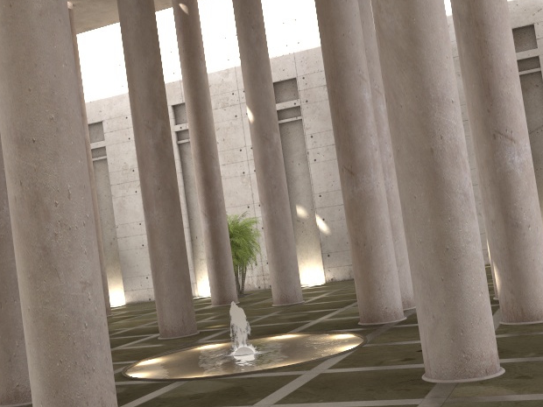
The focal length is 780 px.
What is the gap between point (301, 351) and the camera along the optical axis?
11919 mm

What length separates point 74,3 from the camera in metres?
25.9

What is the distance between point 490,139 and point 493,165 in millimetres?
401

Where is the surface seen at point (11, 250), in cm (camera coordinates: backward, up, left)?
(-1044, -64, 353)

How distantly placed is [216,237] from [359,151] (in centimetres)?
983

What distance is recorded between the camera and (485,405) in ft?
23.4

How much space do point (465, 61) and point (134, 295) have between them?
67.9 feet

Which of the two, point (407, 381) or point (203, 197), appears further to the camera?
point (203, 197)

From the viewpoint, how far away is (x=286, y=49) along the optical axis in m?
27.8

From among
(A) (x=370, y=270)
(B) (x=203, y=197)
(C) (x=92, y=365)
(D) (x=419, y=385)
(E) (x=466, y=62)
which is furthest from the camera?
(B) (x=203, y=197)

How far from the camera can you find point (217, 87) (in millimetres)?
28826

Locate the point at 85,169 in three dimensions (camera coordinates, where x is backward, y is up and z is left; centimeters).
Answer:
(-756, 34, 183)

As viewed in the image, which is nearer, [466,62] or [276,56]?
[466,62]

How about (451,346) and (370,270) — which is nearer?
(451,346)

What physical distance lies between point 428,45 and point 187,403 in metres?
4.86

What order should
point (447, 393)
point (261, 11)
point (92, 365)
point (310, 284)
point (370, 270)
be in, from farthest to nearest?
point (310, 284) > point (261, 11) > point (370, 270) > point (447, 393) > point (92, 365)

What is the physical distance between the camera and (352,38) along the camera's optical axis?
1427 centimetres

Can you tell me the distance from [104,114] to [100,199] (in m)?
3.45

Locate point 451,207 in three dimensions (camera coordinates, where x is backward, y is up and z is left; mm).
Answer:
(-8354, -37, -1912)

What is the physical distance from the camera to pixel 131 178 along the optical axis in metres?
30.3

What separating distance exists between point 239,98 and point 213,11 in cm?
346

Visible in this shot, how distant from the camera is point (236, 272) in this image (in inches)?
1041

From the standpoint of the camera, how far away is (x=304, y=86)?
2754cm
